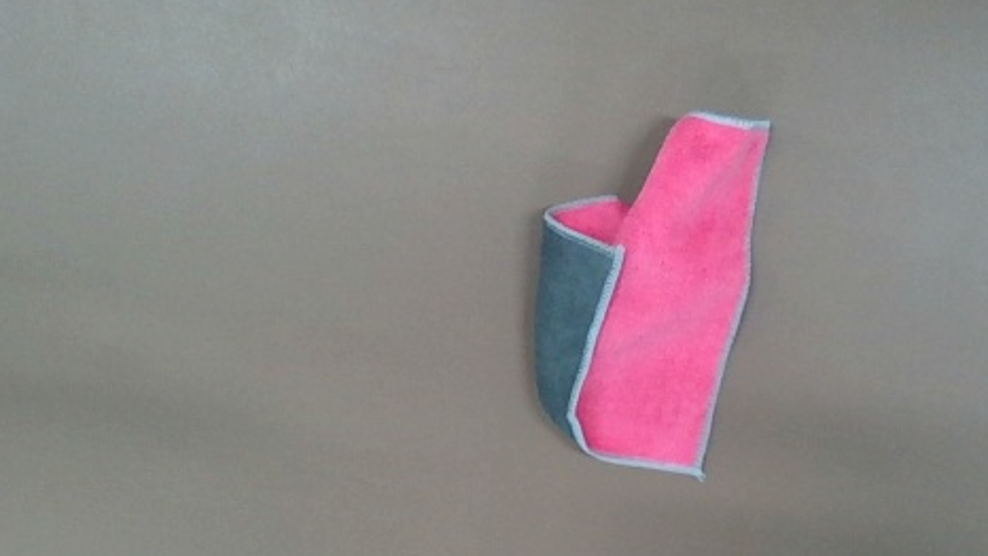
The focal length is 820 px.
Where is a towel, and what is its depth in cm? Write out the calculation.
Position in the image: (645, 281)
Edge pixels: (617, 462), (661, 147)
Apparent span = sqrt((661 - 617)^2 + (462 - 147)^2) = 318 px
Actual span: about 21.0 cm
Depth = focal length * actual span / apparent span = 820 * 21.0 / 318 = 54.2 cm
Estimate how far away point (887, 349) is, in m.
0.55
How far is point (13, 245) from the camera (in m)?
0.55
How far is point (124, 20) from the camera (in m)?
0.52
